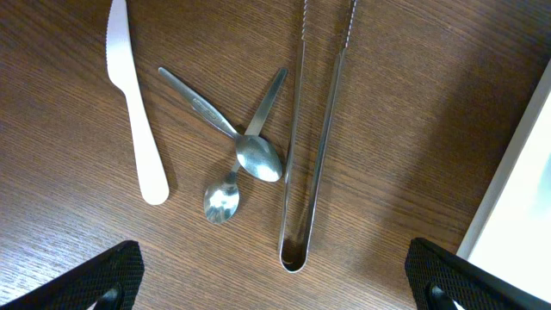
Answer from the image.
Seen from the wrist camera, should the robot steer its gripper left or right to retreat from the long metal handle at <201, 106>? right
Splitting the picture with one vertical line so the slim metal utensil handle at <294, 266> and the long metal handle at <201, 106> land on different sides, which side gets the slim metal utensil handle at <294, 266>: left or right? right
